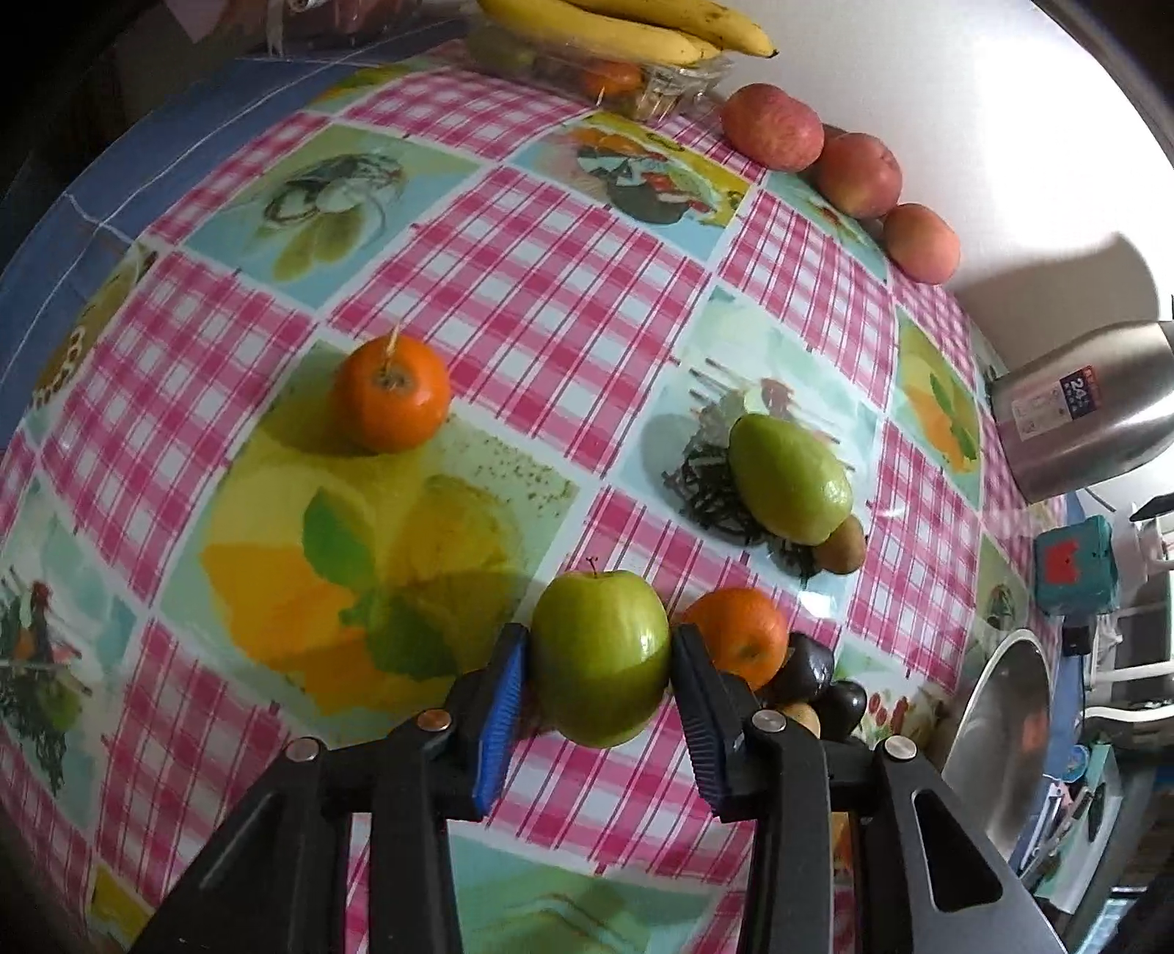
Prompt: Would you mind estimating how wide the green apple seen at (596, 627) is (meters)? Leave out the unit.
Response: 0.035

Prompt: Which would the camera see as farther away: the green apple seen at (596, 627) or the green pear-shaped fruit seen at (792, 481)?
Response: green pear-shaped fruit

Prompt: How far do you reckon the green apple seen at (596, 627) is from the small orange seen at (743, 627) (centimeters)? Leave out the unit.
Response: 5.3

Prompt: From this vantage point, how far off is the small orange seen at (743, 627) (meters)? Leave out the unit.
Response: 0.128

